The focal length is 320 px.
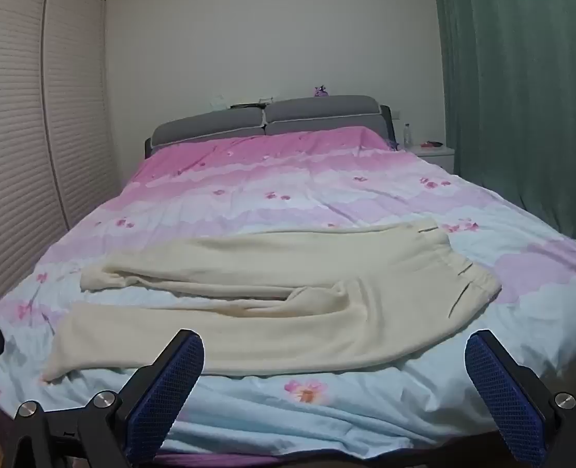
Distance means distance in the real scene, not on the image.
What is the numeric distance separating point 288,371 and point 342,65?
2.530 m

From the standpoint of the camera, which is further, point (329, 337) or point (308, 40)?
point (308, 40)

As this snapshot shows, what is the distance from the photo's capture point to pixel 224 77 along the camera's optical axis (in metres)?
2.388

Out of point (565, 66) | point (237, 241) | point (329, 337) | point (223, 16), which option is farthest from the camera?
point (223, 16)

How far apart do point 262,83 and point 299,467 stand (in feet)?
8.530

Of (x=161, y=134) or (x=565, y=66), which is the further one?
(x=161, y=134)

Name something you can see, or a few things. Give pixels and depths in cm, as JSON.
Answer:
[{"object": "gathered elastic waistband", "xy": [472, 279], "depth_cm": 55.1}]

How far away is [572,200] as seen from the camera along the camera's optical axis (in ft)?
3.863

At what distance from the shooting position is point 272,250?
76.2 cm

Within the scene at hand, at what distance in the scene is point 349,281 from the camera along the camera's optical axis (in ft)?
1.986

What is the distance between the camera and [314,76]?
2396mm

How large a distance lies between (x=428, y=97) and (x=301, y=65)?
1119 millimetres

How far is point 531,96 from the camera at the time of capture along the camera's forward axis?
1330 millimetres

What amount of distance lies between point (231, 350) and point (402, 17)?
9.203ft

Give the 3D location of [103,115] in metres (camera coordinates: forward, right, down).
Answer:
(2.308, -1.632, -1.004)

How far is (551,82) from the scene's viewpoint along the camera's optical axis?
1138 millimetres

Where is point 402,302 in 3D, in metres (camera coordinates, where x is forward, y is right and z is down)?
(0.534, 0.201, 0.122)

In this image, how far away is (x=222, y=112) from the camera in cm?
228.6
